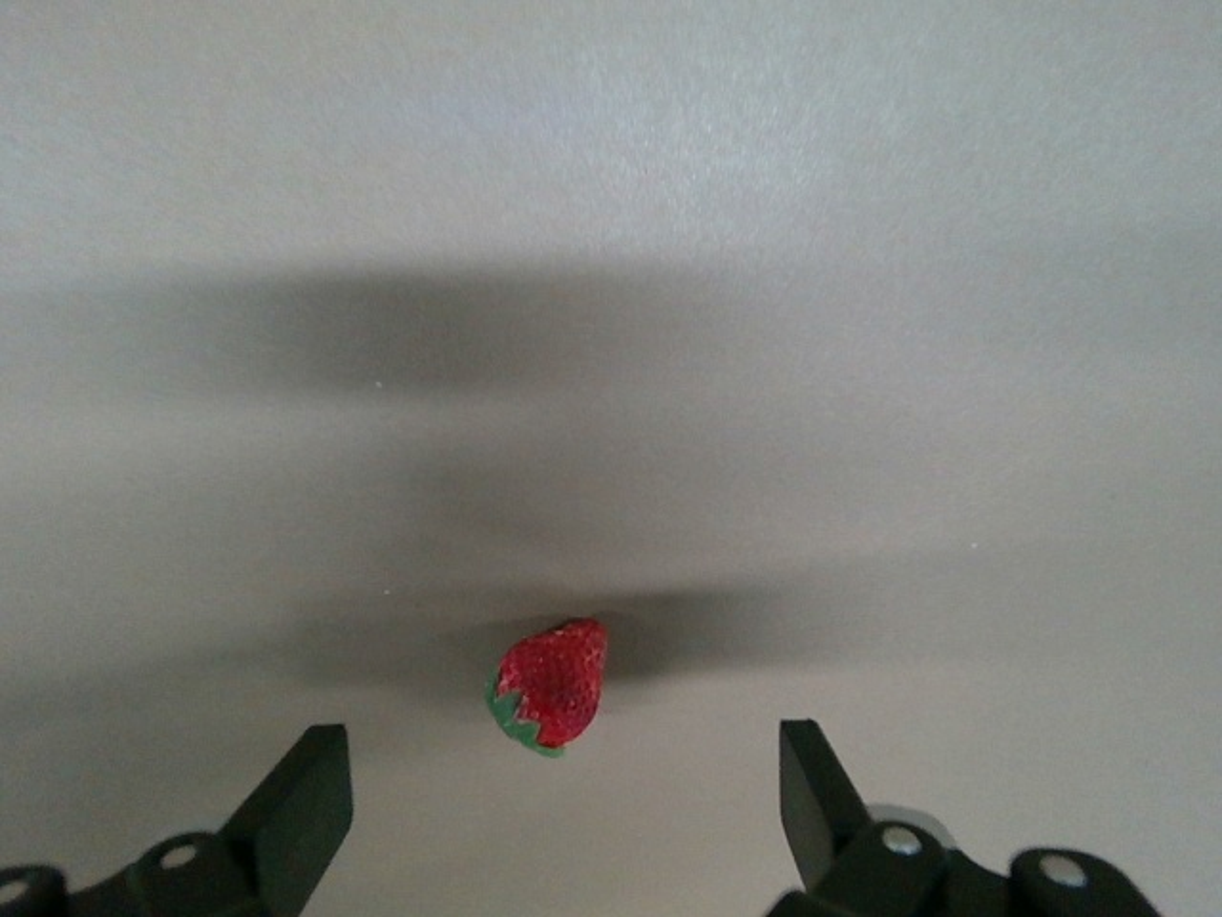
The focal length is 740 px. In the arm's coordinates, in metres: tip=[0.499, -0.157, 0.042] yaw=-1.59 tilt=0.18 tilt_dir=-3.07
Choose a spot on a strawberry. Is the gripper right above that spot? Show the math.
Strawberry: pixel (545, 688)
Going straight down, the gripper lands at: (573, 618)
Gap right in the image ≈ -0.008 m
Gap up in the image ≈ -0.013 m
Image right, in the arm's axes = (cos(yaw), sin(yaw)) = (cos(-1.59), sin(-1.59)) = (-0.019, -1.000)
Image up, in the arm's axes = (-sin(yaw), cos(yaw)) = (1.000, -0.019)
Move = gap right × image right + gap up × image up = -0.008 × (-0.019, -1.000) + (-0.013) × (1.000, -0.019) = (-0.013, 0.008) m
Goal = tip + move = (0.499, -0.157) + (-0.013, 0.008) = (0.486, -0.149) m
Length of the move = √((-0.013)² + 0.008²) = 0.015 m
Lined up (within 0.02 m)? 0.015 < 0.02, so yes
